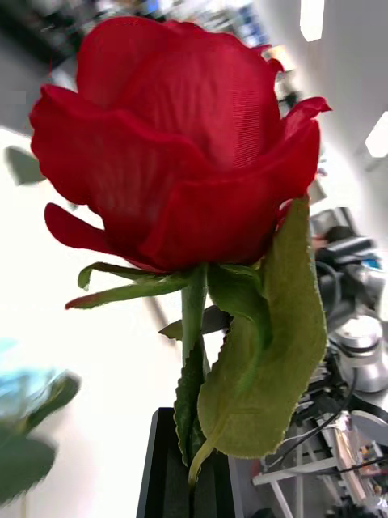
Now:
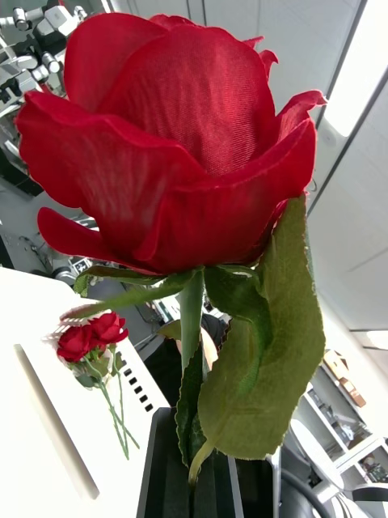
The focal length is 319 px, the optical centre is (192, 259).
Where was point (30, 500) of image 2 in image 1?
[135, 334]
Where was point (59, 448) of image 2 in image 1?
[150, 309]
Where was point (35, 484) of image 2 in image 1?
[137, 326]
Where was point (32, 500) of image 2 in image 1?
[136, 335]
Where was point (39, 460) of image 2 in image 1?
[138, 313]
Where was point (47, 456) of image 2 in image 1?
[143, 312]
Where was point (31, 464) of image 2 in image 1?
[134, 314]
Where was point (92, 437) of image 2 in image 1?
[171, 307]
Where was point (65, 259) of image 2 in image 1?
hidden
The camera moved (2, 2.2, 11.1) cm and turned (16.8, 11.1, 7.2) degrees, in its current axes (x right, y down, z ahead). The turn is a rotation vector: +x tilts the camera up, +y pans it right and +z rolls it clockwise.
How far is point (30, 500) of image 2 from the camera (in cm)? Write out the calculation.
In image 1: (135, 334)
Lens distortion: too large to triangulate
Depth ~ 41.4 cm
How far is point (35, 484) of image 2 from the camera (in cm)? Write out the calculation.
In image 1: (137, 326)
Lens distortion: too large to triangulate
Depth ~ 43.6 cm
